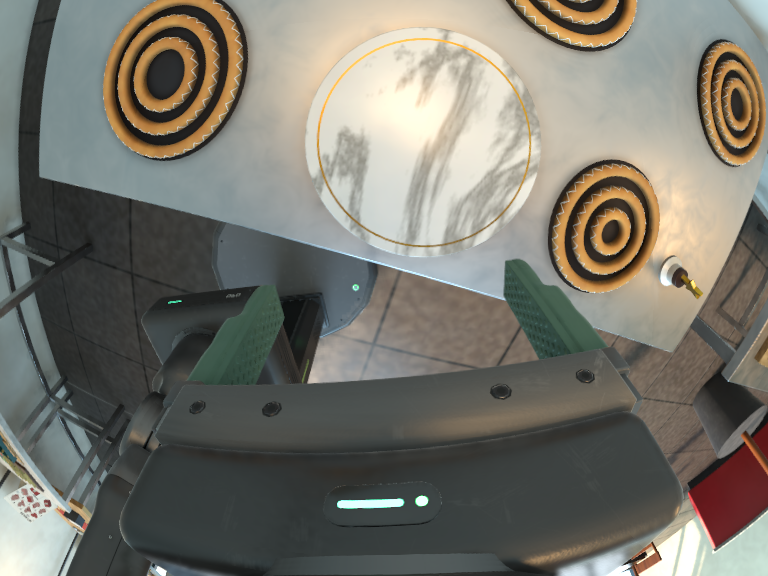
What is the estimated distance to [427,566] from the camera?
0.04 m

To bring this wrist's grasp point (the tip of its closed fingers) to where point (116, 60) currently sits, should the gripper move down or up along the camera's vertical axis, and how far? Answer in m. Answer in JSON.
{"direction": "up", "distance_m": 0.316}

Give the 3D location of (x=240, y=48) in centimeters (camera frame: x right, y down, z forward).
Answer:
(-16.9, -28.1, 31.0)

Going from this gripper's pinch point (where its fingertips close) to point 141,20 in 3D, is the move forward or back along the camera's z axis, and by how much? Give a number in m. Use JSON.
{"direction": "forward", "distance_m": 0.110}

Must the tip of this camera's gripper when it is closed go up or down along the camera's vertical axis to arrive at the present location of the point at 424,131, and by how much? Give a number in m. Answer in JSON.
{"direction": "up", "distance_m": 0.166}

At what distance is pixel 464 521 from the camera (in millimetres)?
43

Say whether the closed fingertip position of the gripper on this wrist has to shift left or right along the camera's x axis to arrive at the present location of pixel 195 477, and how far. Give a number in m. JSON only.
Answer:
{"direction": "left", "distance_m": 0.040}

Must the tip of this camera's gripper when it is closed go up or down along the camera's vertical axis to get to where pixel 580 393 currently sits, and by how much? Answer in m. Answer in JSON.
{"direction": "down", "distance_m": 0.022}

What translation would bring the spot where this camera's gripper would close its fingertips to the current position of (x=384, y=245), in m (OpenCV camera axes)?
(-0.003, -0.050, 0.233)

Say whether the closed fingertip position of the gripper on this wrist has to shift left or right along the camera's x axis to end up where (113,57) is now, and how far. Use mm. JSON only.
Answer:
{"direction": "left", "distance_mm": 374}

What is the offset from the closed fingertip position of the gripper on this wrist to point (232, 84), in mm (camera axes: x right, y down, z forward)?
(-181, -241, 164)

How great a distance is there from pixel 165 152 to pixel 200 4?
0.20 metres

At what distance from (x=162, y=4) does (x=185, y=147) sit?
0.685ft

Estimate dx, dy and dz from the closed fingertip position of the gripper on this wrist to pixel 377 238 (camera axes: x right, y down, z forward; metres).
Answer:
(-0.011, -0.058, 0.229)

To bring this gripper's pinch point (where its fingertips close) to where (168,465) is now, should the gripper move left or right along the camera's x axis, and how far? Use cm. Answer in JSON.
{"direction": "left", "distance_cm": 4.8}

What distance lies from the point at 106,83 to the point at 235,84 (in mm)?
216

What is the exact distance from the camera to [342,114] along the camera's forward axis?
1.073 ft

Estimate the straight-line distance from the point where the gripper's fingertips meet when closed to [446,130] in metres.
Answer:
0.25

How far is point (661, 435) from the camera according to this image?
77.97 inches

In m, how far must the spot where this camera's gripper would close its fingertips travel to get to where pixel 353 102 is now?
0.25
